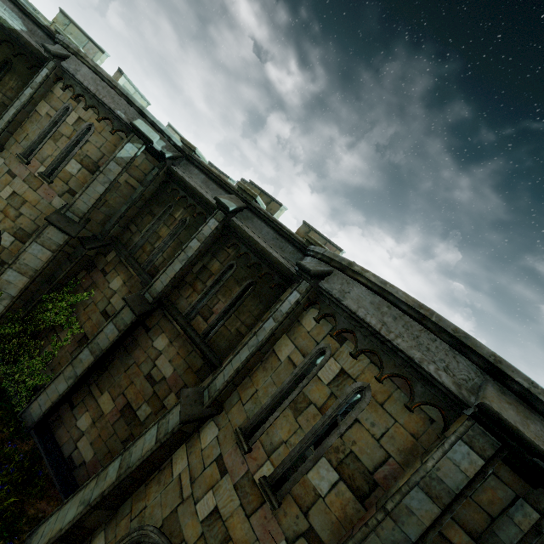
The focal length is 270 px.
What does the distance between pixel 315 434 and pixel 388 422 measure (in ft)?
4.18

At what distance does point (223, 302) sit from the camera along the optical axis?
29.2 ft

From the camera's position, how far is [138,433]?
329 inches

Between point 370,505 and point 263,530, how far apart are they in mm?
1904

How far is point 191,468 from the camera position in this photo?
5855 millimetres

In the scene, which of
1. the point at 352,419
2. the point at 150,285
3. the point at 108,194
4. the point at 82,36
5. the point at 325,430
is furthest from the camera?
the point at 82,36

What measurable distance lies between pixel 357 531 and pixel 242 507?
2076 mm

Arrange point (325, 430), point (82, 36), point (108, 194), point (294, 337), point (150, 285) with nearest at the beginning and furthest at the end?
1. point (325, 430)
2. point (294, 337)
3. point (150, 285)
4. point (108, 194)
5. point (82, 36)

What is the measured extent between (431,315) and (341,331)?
5.37 ft

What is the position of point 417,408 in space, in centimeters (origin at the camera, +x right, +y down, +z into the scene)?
(234, 219, 436)

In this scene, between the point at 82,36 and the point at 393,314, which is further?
the point at 82,36

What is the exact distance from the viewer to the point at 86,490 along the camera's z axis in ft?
21.7

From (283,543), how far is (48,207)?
472 inches

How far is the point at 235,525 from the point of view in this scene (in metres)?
4.83

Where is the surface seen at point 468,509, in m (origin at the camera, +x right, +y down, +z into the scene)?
(2.82, 3.41, 3.90)

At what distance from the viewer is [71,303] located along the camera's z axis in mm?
10172

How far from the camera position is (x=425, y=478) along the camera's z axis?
12.6 ft

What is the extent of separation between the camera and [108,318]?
980 centimetres

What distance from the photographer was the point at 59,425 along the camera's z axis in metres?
8.99

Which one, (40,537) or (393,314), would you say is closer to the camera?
(393,314)

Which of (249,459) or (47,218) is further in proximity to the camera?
(47,218)

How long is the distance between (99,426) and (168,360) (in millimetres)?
2967

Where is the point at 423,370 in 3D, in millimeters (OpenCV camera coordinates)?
(2395, 1549, 4293)
